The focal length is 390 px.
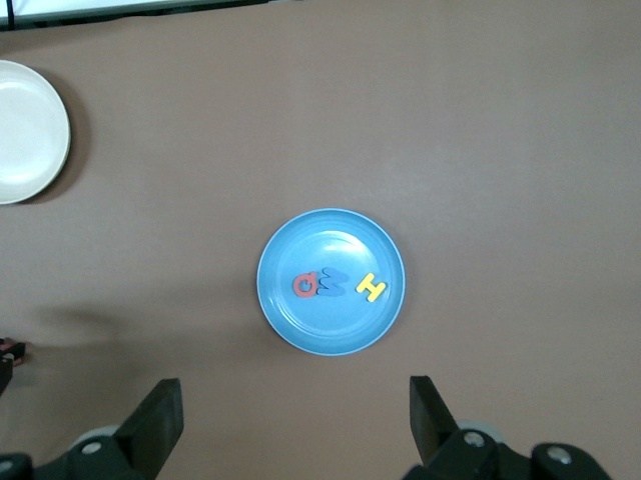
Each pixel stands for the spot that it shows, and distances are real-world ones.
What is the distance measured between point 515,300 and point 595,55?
351 millimetres

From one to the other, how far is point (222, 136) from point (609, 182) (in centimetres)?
53.6

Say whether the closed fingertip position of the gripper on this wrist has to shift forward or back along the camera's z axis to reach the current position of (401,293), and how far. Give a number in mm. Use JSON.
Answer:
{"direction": "forward", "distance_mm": 350}

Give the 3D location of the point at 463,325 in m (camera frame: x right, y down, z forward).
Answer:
(0.195, 0.116, 0.535)

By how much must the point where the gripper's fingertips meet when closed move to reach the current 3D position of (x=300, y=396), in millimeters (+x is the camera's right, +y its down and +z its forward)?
(-20, 159, 382)

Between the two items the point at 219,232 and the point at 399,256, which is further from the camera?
the point at 219,232

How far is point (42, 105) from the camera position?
21.40 inches

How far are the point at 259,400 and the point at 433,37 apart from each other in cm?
56.3

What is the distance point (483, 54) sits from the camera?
528mm

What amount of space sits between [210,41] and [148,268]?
333 millimetres

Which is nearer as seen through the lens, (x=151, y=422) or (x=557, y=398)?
(x=151, y=422)

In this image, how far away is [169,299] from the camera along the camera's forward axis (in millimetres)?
551

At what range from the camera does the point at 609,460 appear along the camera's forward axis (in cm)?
53.1

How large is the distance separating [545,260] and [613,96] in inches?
9.46

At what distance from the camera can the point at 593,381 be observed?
530 mm

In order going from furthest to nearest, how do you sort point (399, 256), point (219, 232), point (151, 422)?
point (219, 232) → point (399, 256) → point (151, 422)

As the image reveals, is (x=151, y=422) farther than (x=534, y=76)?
No

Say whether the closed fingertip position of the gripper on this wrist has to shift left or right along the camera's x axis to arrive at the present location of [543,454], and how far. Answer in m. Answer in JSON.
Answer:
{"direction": "right", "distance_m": 0.066}

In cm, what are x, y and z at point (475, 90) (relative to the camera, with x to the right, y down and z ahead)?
(21.0, -20.8, 52.9)

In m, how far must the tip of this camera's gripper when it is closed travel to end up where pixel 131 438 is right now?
0.068

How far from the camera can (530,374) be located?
533mm

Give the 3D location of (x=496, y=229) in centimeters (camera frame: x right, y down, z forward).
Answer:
(23.9, -1.7, 53.1)

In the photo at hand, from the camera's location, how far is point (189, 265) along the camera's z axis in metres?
0.549

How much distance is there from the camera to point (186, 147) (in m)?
0.546

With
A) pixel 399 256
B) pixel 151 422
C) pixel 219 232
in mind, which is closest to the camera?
pixel 151 422

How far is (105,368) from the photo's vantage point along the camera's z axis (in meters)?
0.556

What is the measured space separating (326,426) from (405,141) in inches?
16.35
